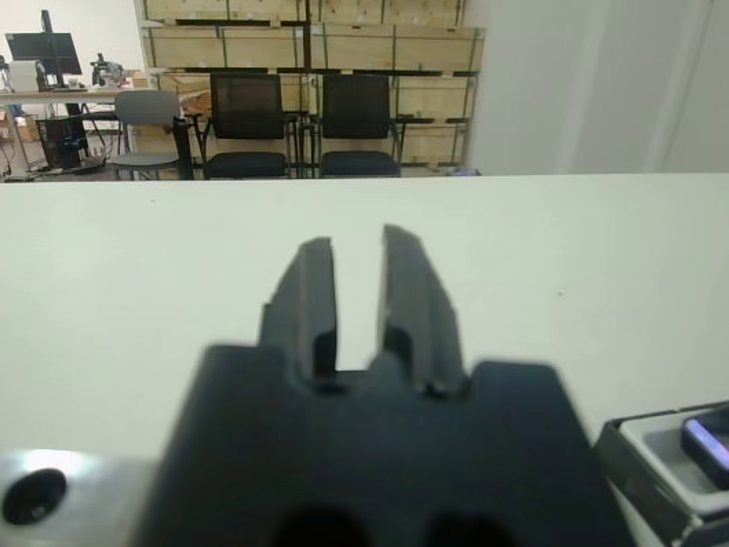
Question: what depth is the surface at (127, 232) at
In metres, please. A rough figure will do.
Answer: 0.43 metres

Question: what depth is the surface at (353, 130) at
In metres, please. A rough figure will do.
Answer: 2.36 metres

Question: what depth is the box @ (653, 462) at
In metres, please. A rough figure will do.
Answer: 0.16 metres

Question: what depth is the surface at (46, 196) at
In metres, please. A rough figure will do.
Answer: 0.56 metres

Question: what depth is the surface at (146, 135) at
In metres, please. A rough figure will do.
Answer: 2.38 metres

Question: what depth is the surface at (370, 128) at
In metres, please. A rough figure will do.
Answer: 2.36 metres

